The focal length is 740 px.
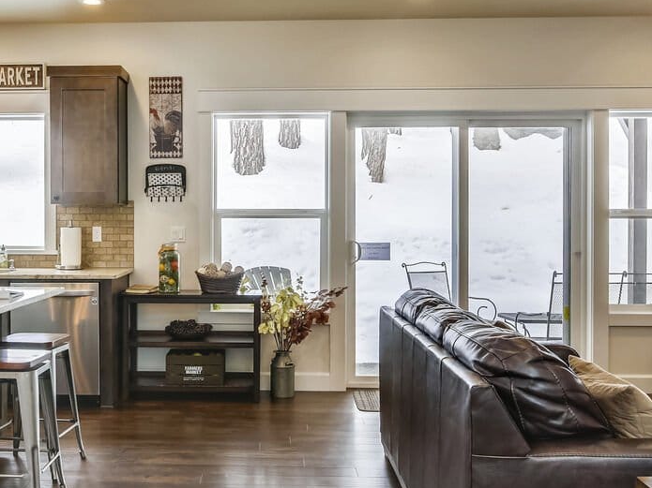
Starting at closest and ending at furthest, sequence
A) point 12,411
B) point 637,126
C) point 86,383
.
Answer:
point 12,411 < point 86,383 < point 637,126

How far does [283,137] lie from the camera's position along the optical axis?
221 inches

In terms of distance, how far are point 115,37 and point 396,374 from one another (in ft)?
11.2

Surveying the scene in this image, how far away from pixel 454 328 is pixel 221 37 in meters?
3.52

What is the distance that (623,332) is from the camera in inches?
226

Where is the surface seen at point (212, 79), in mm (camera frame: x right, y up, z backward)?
(-875, 1247, -5447)

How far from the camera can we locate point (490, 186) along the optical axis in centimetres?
578

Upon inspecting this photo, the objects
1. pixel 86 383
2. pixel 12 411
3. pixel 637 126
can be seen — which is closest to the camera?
pixel 12 411

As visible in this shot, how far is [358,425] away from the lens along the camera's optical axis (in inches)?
183

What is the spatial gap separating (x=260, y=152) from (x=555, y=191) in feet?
7.40

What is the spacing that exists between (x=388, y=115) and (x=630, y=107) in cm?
171

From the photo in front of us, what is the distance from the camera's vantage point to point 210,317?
5.45 metres

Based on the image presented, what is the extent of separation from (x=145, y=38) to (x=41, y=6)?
82 centimetres

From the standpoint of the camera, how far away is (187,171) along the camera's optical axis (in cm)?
547

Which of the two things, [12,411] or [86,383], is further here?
[86,383]

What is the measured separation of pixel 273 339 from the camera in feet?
18.1

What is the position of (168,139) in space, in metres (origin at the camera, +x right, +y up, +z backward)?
(-1.21, 0.79, -5.42)

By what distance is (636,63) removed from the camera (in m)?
5.63

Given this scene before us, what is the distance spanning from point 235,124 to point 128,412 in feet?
7.42

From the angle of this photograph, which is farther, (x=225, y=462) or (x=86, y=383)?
(x=86, y=383)

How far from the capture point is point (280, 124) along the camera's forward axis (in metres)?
5.61

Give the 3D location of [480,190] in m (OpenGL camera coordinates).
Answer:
(1.14, 0.41, -5.77)
